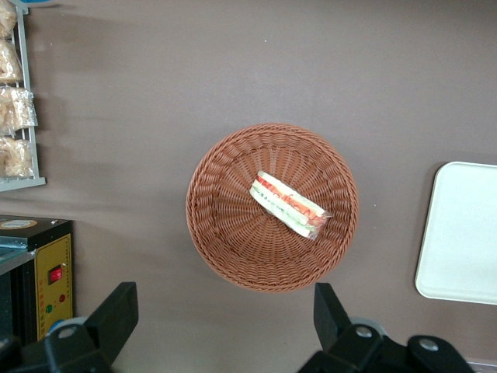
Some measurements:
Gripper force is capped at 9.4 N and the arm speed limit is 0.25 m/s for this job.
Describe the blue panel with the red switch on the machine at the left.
The panel with the red switch is yellow, not blue.
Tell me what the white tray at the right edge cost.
Can't tell from the photo.
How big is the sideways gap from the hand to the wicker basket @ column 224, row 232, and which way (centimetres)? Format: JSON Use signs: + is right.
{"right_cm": -3.4}
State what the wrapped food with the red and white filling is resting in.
It is resting in a round brown wicker basket.
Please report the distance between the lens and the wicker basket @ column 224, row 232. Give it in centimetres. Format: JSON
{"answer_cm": 56.7}
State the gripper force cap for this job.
The gripper force is capped at 9.4 N.
